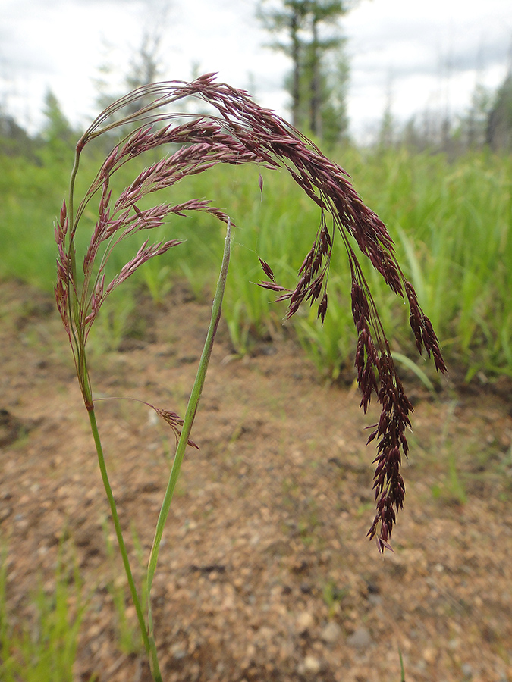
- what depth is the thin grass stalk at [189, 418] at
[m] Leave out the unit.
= 0.134
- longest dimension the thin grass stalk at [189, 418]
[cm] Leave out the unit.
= 12.0
